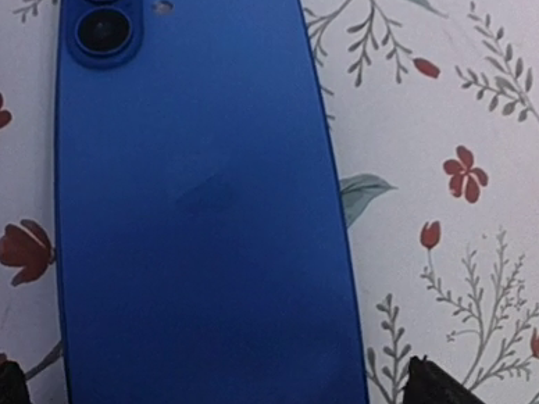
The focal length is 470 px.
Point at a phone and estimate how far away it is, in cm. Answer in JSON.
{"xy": [214, 360], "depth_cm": 10.2}
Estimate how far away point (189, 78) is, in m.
0.124
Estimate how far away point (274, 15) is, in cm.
13.3
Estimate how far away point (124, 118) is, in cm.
11.9
